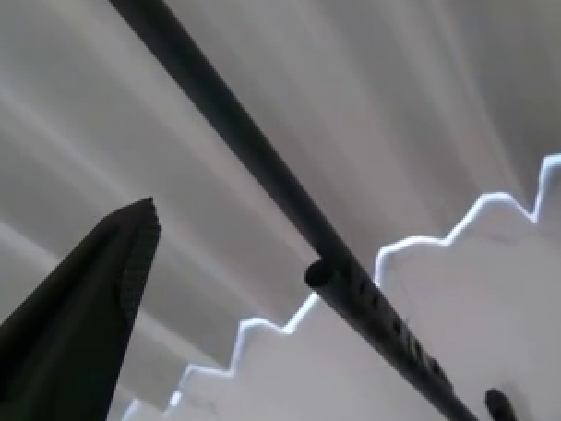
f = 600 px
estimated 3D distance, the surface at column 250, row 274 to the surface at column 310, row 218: 88.6 centimeters
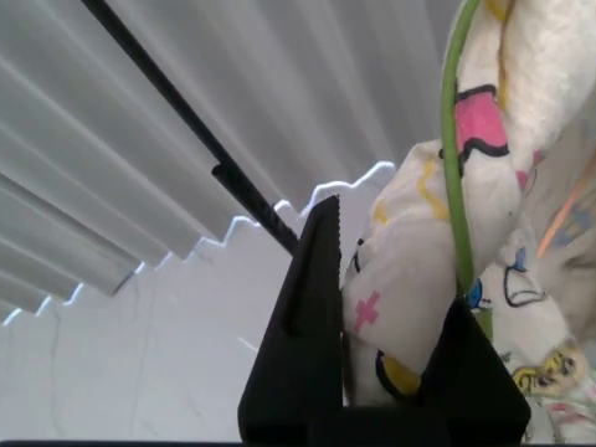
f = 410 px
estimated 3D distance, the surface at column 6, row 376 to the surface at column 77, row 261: 63.0 centimeters
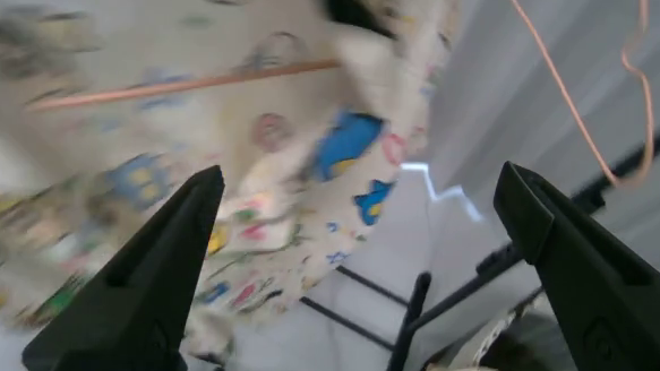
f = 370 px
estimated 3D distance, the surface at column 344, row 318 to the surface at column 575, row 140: 84.1 centimeters
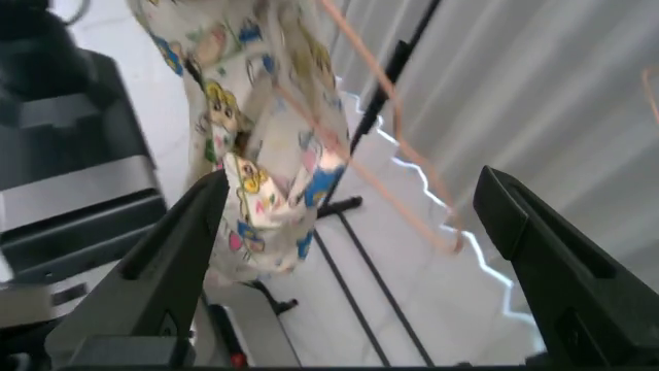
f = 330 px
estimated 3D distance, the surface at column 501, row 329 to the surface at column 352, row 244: 63.5 centimeters
